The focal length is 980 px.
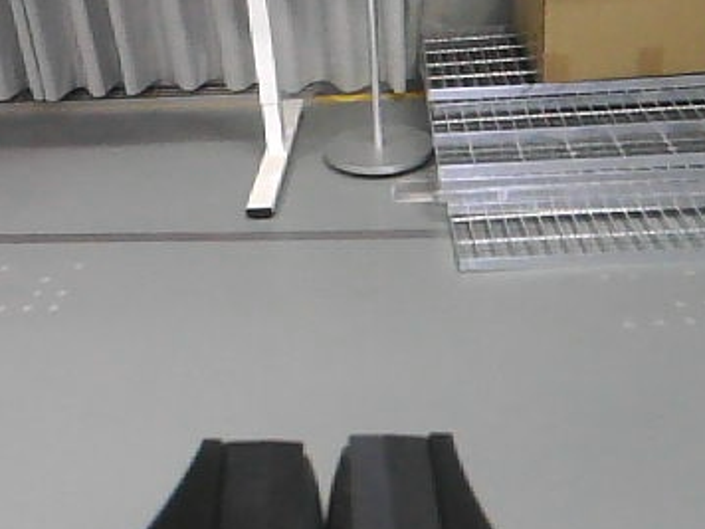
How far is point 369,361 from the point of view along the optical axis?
5.471ft

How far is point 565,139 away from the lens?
6.827ft

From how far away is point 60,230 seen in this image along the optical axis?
2.16m

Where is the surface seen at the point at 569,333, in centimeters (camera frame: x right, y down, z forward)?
(37.4, 12.0, 170.6)

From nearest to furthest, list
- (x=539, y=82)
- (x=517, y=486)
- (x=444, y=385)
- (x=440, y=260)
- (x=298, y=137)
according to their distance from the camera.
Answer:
(x=517, y=486)
(x=444, y=385)
(x=440, y=260)
(x=539, y=82)
(x=298, y=137)

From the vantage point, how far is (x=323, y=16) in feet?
8.92

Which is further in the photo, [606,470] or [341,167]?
[341,167]

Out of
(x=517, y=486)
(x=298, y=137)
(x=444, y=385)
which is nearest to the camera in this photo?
(x=517, y=486)

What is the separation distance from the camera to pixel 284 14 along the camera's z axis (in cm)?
267.8

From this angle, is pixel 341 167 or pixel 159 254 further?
pixel 341 167

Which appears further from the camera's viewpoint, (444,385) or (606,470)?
(444,385)

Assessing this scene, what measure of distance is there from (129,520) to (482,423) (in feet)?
1.78

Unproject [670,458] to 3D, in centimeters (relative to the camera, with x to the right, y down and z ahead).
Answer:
(45.4, 27.8, 142.6)

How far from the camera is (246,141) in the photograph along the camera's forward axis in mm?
2530

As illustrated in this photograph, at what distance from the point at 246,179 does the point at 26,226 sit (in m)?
0.52

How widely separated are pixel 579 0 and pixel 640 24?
14.4 cm

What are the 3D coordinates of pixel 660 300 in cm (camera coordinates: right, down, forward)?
(55.2, 6.4, 178.3)

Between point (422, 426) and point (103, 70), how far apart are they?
69.60 inches

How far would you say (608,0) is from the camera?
6.804 feet

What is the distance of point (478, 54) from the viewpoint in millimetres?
2437

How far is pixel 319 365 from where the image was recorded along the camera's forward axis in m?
1.67

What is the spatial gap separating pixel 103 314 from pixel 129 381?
237 mm

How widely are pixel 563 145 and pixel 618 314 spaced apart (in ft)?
1.55
